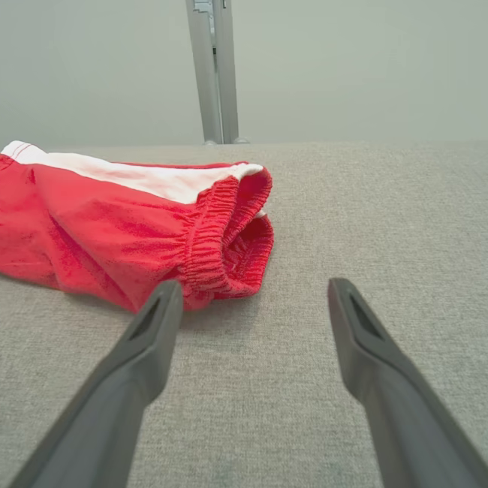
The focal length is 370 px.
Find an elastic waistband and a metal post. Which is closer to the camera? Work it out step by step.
Elastic waistband: pixel (211, 239), depth ≈ 17.5 cm
Metal post: pixel (208, 68), depth ≈ 56.5 cm
Compare the depths: 17.5 < 56.5
Closer: elastic waistband
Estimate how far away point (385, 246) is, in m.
0.26
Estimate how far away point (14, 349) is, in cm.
20.6
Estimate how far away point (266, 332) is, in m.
0.20
